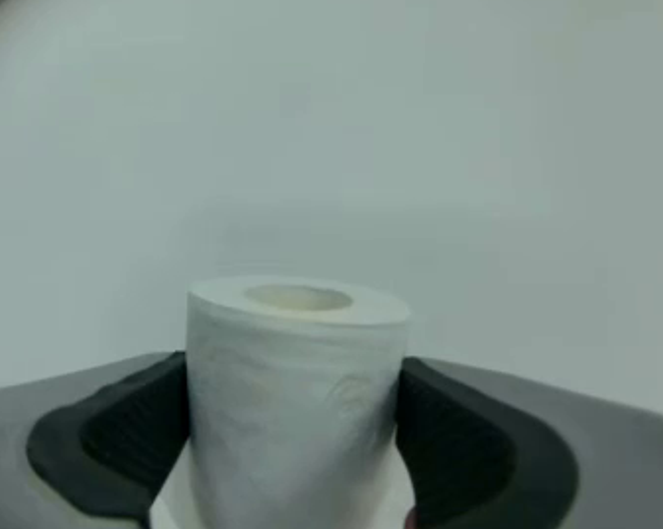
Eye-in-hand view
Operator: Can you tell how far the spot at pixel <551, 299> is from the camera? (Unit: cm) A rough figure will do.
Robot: Approx. 36 cm.
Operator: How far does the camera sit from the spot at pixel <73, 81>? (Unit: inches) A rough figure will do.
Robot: Approx. 18 in.
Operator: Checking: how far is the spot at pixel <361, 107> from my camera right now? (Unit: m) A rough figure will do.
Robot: Approx. 0.39 m.
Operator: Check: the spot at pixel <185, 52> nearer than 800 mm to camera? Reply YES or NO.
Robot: YES.
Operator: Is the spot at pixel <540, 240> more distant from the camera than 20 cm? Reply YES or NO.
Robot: YES.
